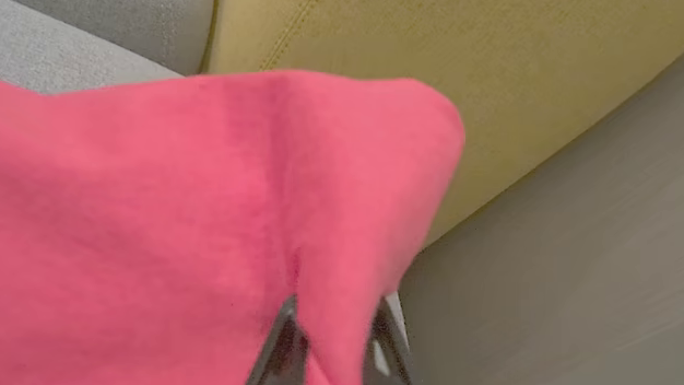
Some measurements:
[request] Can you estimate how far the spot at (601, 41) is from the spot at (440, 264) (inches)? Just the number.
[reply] 10.9
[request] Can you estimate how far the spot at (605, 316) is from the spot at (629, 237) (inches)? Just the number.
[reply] 2.7
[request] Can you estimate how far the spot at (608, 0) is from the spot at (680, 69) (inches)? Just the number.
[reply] 4.8
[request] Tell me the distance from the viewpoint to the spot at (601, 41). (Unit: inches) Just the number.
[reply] 16.9
